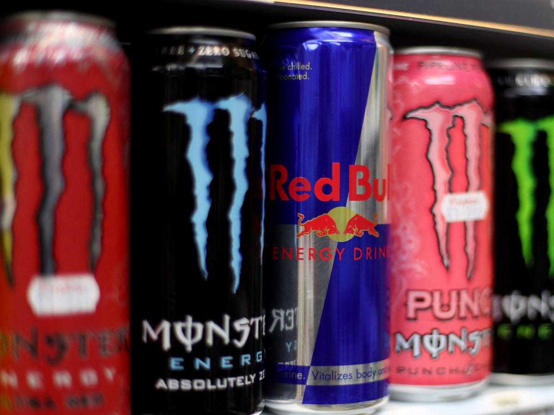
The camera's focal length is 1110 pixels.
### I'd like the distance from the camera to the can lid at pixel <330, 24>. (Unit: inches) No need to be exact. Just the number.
19

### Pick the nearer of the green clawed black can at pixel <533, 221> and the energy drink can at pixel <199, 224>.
energy drink can

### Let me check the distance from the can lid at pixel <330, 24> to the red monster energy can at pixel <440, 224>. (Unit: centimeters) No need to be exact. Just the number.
11

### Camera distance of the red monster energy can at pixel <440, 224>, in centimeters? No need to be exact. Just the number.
51

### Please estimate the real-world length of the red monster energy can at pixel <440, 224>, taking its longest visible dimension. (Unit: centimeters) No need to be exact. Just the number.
16

